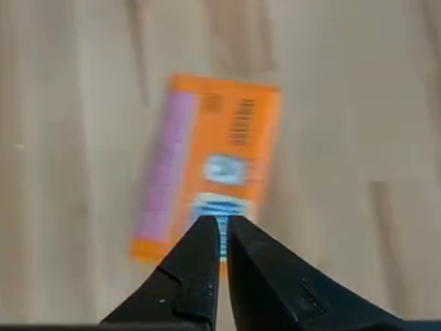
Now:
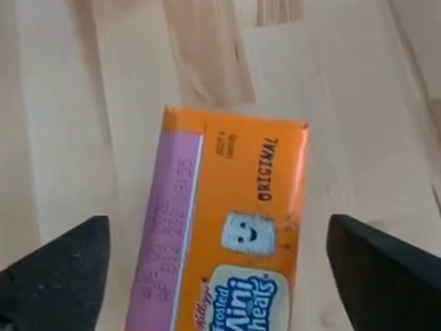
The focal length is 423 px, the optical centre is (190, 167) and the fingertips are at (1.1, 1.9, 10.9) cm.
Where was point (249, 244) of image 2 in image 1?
[225, 178]
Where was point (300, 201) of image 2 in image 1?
[266, 148]
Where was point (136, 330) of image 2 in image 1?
[142, 234]
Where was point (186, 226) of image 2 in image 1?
[179, 163]
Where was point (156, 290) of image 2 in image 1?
[156, 207]
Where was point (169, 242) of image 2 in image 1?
[167, 174]
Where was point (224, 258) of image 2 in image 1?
[205, 187]
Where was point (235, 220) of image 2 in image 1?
[215, 159]
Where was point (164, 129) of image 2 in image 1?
[169, 90]
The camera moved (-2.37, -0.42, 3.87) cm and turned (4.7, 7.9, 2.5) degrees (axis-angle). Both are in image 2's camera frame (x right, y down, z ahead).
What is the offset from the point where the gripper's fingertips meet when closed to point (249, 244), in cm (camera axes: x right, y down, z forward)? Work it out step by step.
In image 1: (225, 178)
Lens distortion: small
Corrected for the turn = (225, 178) rotated by (-4.7, -7.9, -2.5) degrees = (168, 213)
Shift in x = 168 - 249 = -81 px
Pixels from centre = 168 - 190 = -22 px
Depth = (focal length * move right - pixels from centre * move ahead) / shift = (423 * (-2.37) - (-22) * 3.87) / (-81) = (-1002.51 - (-85.14)) / (-81) = -917.37 / (-81) = 11.3 cm
Right of the camera = (x - centre x) * depth / focal length = (249 - 190) * 11.3 / 423 = 1.6 cm
Down from the camera = (y - centre y) * depth / focal length = (244 - 167) * 11.3 / 423 = 2.1 cm
Offset = (right, down, depth) - fingertips = (1.6, 2.1, 11.3) - (1.1, 1.9, 10.9) = (0.5, 0.2, 0.4) cm
Would the fingertips close on that exact spot? yes
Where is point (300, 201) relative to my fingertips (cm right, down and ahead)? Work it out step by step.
In image 1: (266, 148)
Lens distortion: small
Corrected for the turn = (266, 148) rotated by (-4.7, -7.9, -2.5) degrees = (207, 181)
Shift in x = 207 - 300 = -93 px
Pixels from centre = 207 - 190 = 17 px
Depth = (focal length * move right - pixels from centre * move ahead) / shift = (423 * (-2.37) - 17 * 3.87) / (-93) = (-1002.51 - 65.79) / (-93) = -1068.3 / (-93) = 11.5 cm
Right of the camera = (x - centre x) * depth / focal length = (300 - 190) * 11.5 / 423 = 3.0 cm
Down from the camera = (y - centre y) * depth / focal length = (201 - 167) * 11.5 / 423 = 0.9 cm
Offset = (right, down, depth) - fingertips = (3.0, 0.9, 11.5) - (1.1, 1.9, 10.9) = (1.9, -1.0, 0.6) cm
Would the fingertips close on that exact spot? maybe
